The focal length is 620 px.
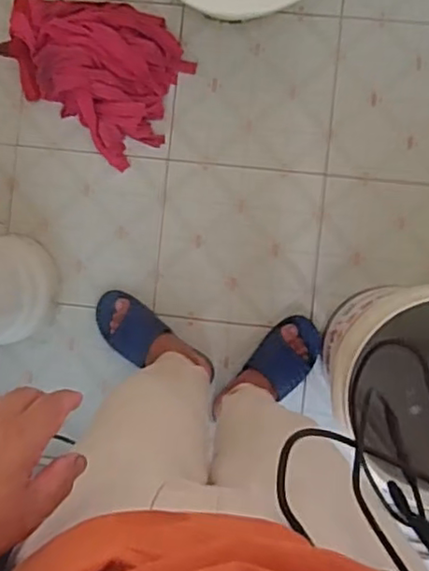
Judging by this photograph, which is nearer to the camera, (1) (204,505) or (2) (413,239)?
(1) (204,505)

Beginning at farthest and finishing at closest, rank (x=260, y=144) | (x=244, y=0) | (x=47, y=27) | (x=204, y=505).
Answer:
(x=260, y=144) > (x=47, y=27) > (x=244, y=0) > (x=204, y=505)

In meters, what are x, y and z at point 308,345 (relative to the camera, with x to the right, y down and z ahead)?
(0.173, 0.108, 1.197)

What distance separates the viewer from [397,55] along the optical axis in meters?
1.16

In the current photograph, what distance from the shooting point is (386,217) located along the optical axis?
47.20 inches

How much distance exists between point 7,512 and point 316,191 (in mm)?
942

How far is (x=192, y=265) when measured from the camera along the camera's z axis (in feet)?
3.95

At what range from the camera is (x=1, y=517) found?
0.34 meters

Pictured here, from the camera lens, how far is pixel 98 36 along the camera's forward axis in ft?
3.56

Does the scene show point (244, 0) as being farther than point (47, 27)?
No

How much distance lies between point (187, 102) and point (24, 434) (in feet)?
2.99

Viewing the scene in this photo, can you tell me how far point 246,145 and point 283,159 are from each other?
7.6 centimetres

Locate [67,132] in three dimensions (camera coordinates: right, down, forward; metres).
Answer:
(-0.285, -0.299, 1.161)

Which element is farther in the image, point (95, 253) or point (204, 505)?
point (95, 253)

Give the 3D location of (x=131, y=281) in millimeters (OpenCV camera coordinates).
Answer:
(-161, -10, 1194)

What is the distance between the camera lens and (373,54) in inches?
45.60

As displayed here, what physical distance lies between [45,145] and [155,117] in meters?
0.22

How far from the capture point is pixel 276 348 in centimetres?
116.3

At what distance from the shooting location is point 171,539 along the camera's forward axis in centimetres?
32.5

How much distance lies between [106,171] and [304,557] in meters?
0.96

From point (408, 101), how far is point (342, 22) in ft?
0.64

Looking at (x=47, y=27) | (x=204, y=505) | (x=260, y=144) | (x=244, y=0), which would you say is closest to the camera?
(x=204, y=505)

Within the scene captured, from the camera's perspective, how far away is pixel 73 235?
1175mm
